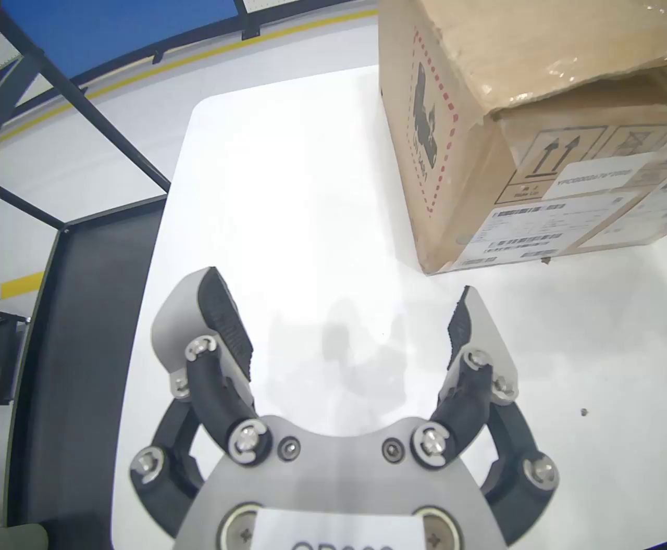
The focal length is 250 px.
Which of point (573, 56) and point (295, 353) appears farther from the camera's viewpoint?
point (295, 353)

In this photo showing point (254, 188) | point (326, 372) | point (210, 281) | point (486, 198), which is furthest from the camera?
point (254, 188)

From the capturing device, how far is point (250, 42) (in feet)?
5.253

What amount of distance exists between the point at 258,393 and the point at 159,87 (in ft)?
7.223

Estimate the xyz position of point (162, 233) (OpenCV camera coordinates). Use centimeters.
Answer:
(-22.3, -5.3, 30.8)

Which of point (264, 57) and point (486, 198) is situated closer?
point (486, 198)

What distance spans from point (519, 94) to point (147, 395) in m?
0.350

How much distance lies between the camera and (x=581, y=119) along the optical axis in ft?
0.303

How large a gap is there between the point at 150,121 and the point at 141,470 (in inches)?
78.82

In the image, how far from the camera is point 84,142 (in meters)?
1.441

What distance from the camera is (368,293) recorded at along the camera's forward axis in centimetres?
24.5

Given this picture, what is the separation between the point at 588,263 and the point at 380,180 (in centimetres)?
22.5

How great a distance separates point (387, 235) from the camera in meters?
0.265

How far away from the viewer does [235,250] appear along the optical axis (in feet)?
0.934

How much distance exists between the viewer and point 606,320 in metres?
0.205

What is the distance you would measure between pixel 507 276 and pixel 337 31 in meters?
2.039

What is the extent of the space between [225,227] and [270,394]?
7.80 inches

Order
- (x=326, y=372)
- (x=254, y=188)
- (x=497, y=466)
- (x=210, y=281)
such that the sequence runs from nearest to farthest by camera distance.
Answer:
(x=497, y=466), (x=210, y=281), (x=326, y=372), (x=254, y=188)

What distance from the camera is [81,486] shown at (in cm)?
38.9

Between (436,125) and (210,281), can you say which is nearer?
(210,281)

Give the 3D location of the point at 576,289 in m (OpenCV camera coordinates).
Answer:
(0.220, 0.013, 0.218)

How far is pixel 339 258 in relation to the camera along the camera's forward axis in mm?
263

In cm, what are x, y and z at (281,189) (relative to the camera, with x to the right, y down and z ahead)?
(-7.1, -10.7, 30.8)
